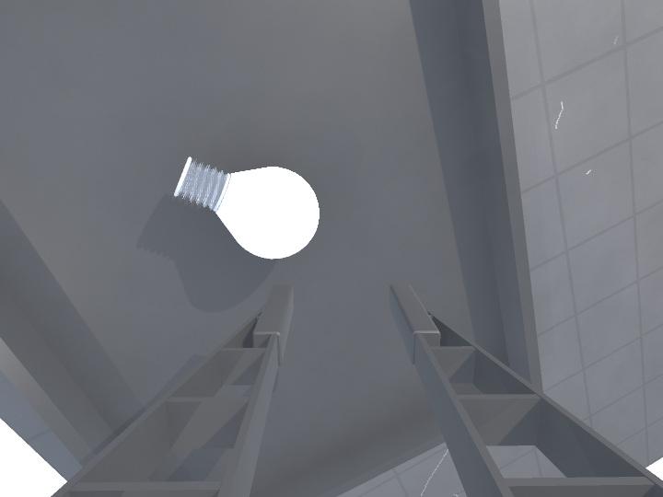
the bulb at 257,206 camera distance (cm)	15.5
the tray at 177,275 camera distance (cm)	19.2
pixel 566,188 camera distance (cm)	24.1
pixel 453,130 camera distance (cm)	20.5
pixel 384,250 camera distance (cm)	21.8
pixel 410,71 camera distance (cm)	18.9
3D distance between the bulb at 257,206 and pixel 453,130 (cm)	11.1
